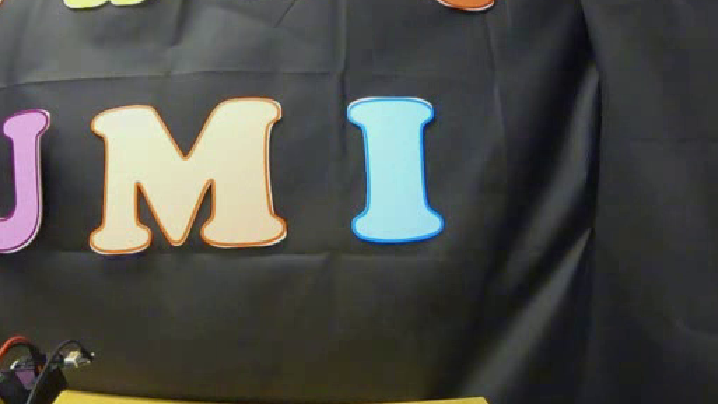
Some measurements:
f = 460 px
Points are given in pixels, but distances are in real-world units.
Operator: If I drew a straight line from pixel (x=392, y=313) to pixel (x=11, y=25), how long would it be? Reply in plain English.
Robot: About 114.8 centimetres apart.
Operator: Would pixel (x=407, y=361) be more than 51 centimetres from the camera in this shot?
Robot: Yes
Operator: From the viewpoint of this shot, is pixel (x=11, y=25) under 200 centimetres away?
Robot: Yes
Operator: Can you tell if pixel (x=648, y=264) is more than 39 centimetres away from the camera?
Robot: Yes
